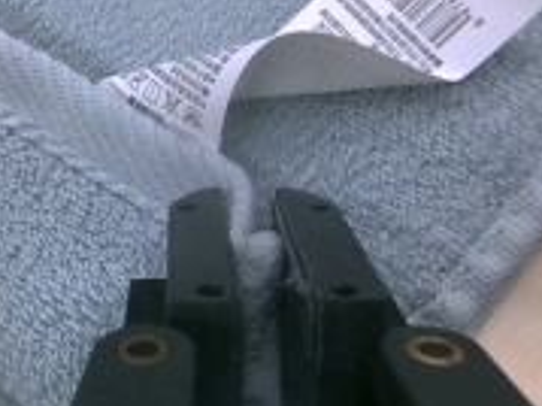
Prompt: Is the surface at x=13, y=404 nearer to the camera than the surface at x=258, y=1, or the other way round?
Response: the surface at x=13, y=404

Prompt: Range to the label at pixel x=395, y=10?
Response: 125 mm

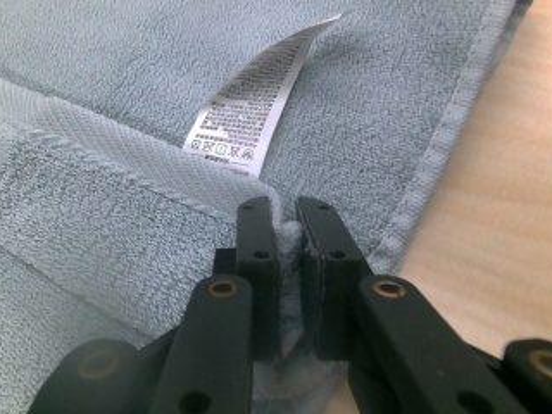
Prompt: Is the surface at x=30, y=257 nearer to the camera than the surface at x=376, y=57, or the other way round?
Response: the surface at x=30, y=257

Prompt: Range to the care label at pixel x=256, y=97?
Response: 137 mm

